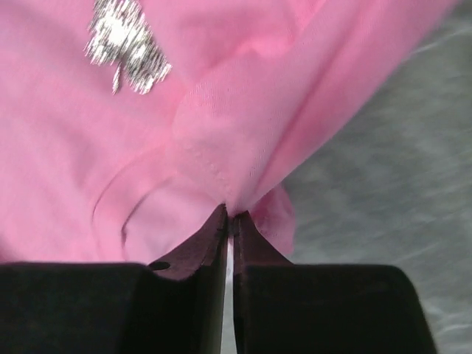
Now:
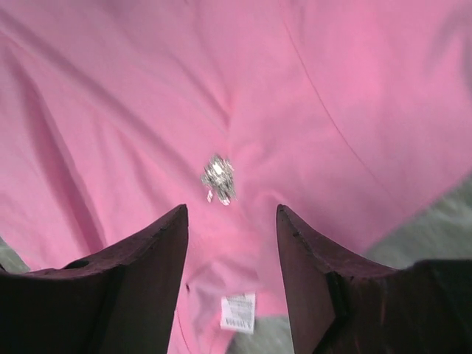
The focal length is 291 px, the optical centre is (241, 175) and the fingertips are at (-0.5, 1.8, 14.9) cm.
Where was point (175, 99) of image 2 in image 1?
out of view
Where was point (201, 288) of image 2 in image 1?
[148, 234]
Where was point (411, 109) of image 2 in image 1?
out of view
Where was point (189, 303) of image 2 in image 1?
[126, 256]
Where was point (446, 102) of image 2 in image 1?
out of view
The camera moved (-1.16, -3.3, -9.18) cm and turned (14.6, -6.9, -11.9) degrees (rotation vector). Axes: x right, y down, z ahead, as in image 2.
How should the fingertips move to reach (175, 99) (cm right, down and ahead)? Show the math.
In image 1: out of view, so can't triangulate
Estimated depth ≈ 22.9 cm
Right of the camera = (x - centre x) × depth / focal length = (175 - 241) × 22.9 / 291 = -5.2 cm
Down from the camera = (y - centre y) × depth / focal length = (99 - 175) × 22.9 / 291 = -6.0 cm
Offset = (right, down, depth) - fingertips = (-5.2, -6.0, 22.9) - (-0.5, 1.8, 14.9) = (-4.7, -7.8, 8.0) cm
If I closed now, would that point be between the fingertips? no
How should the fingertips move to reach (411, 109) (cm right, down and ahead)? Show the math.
In image 1: out of view, so can't triangulate
Estimated depth ≈ 19.0 cm
Right of the camera = (x - centre x) × depth / focal length = (411 - 241) × 19.0 / 291 = 11.1 cm
Down from the camera = (y - centre y) × depth / focal length = (109 - 175) × 19.0 / 291 = -4.3 cm
Offset = (right, down, depth) - fingertips = (11.1, -4.3, 19.0) - (-0.5, 1.8, 14.9) = (11.6, -6.1, 4.1) cm
If I closed now, would that point be between the fingertips? no
